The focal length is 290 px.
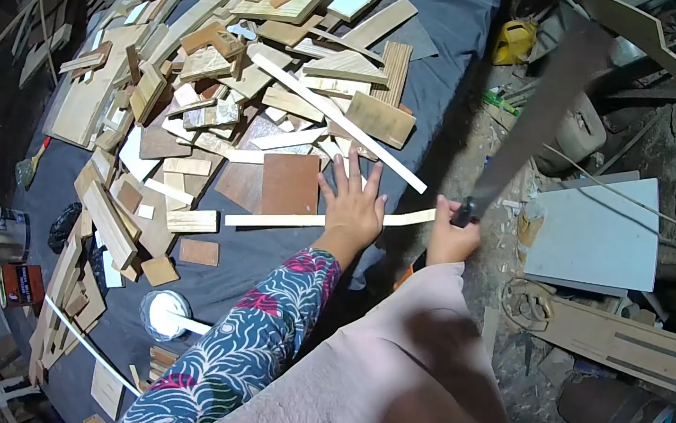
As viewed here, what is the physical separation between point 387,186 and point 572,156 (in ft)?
3.042

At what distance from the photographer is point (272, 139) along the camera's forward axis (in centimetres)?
46.1

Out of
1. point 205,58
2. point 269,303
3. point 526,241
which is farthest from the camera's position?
point 526,241

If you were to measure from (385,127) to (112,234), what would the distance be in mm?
530

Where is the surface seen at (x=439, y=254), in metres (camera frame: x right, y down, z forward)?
(0.131, 0.056, 0.359)

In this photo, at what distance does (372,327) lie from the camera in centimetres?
36.0

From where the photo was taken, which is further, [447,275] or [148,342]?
[148,342]

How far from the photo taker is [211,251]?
0.470 meters

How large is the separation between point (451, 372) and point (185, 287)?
1.510 ft

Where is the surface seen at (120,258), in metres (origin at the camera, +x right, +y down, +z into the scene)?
(-0.396, 0.079, 0.414)

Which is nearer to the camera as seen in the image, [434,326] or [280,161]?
[434,326]

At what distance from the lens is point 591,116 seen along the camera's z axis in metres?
0.806

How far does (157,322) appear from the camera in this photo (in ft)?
1.420

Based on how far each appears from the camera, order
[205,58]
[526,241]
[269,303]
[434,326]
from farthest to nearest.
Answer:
[526,241]
[205,58]
[434,326]
[269,303]

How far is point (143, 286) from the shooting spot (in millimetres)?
480

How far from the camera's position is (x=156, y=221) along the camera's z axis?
47.5cm

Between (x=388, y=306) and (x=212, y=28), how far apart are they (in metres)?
0.602

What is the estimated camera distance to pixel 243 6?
49.0 cm

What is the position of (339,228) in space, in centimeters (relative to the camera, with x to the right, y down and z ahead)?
(0.3, 2.4, 41.9)

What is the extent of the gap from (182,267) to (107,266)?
206 mm

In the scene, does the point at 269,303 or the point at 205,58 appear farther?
the point at 205,58

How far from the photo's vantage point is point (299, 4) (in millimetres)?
445

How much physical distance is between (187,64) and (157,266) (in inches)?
14.85
